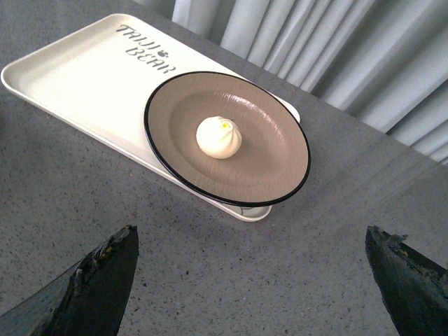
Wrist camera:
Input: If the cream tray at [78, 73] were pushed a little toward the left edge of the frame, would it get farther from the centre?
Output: yes
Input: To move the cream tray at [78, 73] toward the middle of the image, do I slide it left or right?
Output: right
